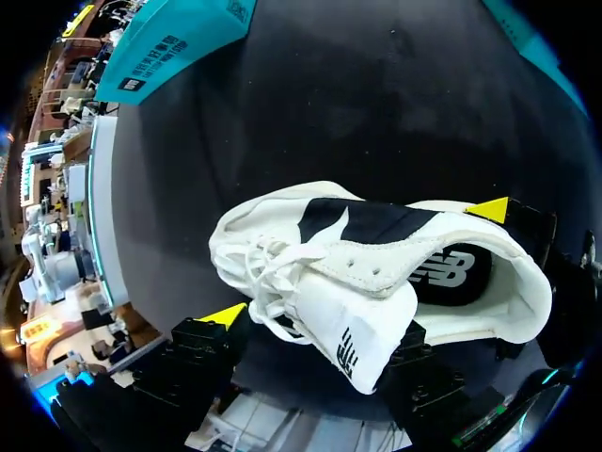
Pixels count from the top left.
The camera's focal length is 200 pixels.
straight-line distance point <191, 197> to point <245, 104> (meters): 0.15
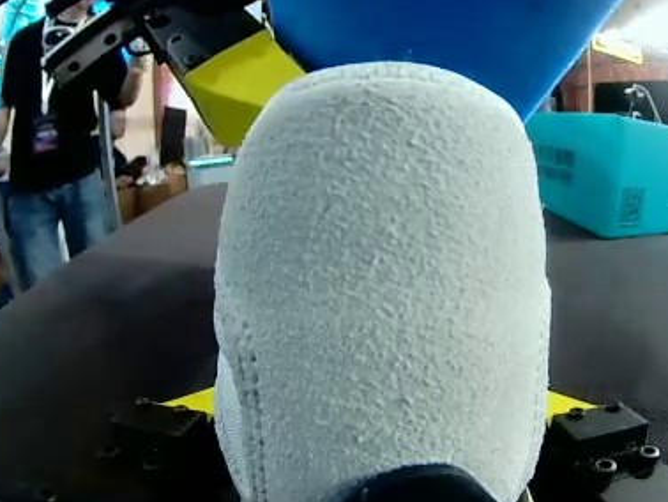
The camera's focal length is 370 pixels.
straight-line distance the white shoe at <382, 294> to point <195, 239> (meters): 0.42
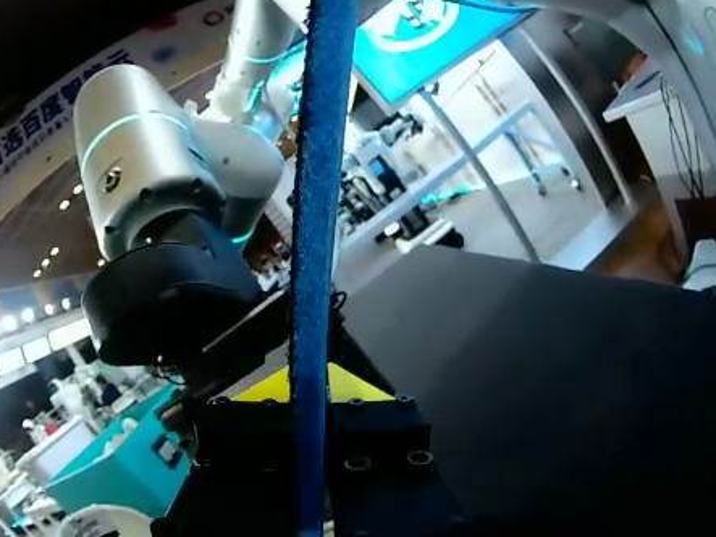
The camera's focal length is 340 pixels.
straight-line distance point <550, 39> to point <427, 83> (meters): 0.77
